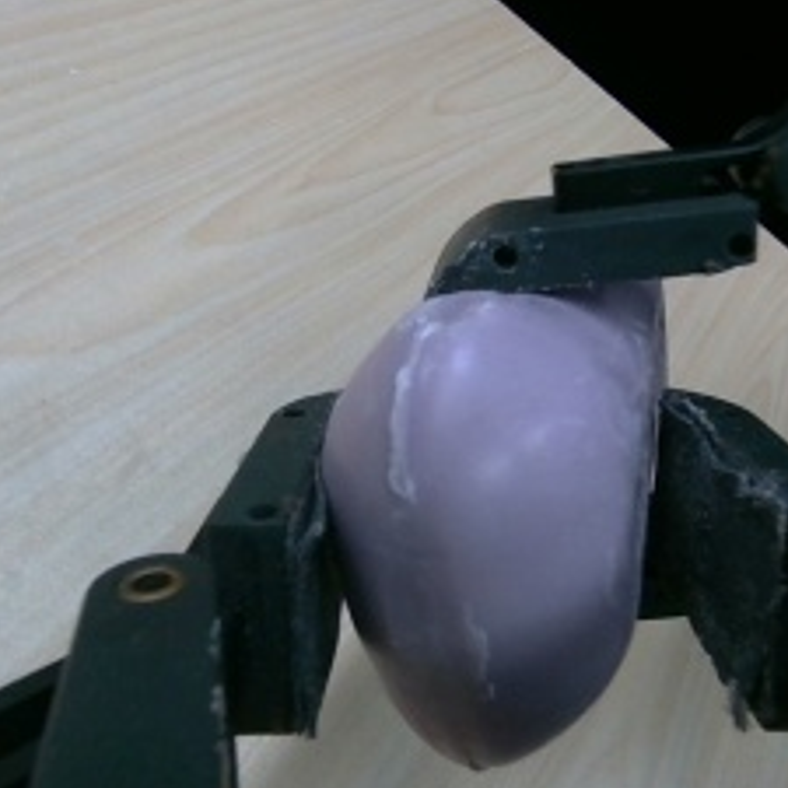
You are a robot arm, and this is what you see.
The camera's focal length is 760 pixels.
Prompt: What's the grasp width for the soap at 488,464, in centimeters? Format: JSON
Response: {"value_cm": 3.2}

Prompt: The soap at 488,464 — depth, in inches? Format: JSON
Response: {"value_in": 2.8}

